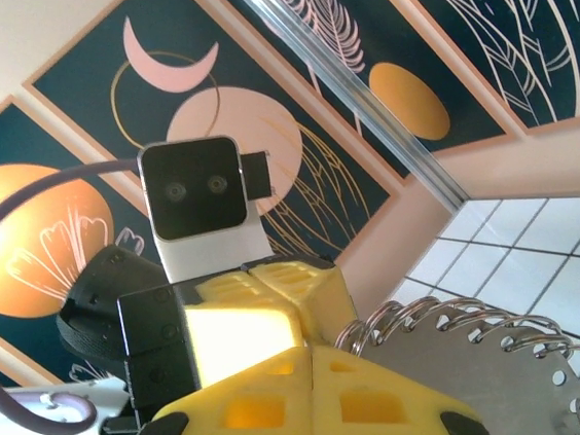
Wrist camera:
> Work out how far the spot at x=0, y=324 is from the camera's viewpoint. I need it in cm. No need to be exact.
69
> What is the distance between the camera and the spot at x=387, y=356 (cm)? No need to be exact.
12
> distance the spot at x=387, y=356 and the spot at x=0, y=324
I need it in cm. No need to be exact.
78
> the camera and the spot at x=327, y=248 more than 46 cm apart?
Yes
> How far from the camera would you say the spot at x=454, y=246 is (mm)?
715
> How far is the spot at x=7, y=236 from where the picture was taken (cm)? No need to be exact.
69
